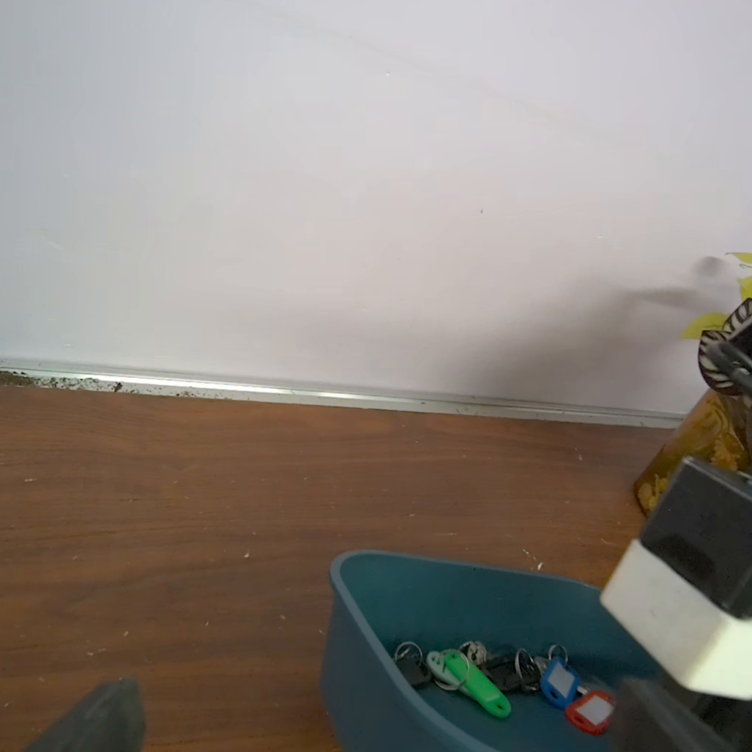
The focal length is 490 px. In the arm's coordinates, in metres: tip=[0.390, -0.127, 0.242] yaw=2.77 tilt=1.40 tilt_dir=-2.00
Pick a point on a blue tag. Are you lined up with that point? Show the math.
Blue tag: at (559, 685)
Where the gripper would land if it went straight down: below the picture
Offset right in the picture ≈ 0.183 m
Offset up in the picture ≈ 0.108 m
Picture right, in the arm's axes = (cos(yaw), sin(yaw)) = (cos(2.77), sin(2.77)) = (-0.932, 0.363)
Picture up, in the arm's axes = (-sin(yaw), cos(yaw)) = (-0.363, -0.932)
Move = offset right × picture right + offset up × picture up = 0.183 × (-0.932, 0.363) + 0.108 × (-0.363, -0.932) = (-0.210, -0.034) m
New position = tip + move = (0.390, -0.127) + (-0.210, -0.034) = (0.180, -0.161) m
Distance to move = √((-0.210)² + (-0.034)²) = 0.213 m
Lined up (within 0.02 m)? 0.213 ≥ 0.02, so no
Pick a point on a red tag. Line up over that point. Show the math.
Red tag: at (592, 713)
Where the gripper would land if it went straight down: below the picture
Offset right in the picture ≈ 0.198 m
Offset up in the picture ≈ 0.091 m
Picture right, in the arm's axes = (cos(yaw), sin(yaw)) = (cos(2.77), sin(2.77)) = (-0.932, 0.363)
Picture up, in the arm's axes = (-sin(yaw), cos(yaw)) = (-0.363, -0.932)
Move = offset right × picture right + offset up × picture up = 0.198 × (-0.932, 0.363) + 0.091 × (-0.363, -0.932) = (-0.218, -0.013) m
New position = tip + move = (0.390, -0.127) + (-0.218, -0.013) = (0.172, -0.140) m
Distance to move = √((-0.218)² + (-0.013)²) = 0.218 m
Lined up before moving (within 0.02 m)? 0.218 ≥ 0.02, so no
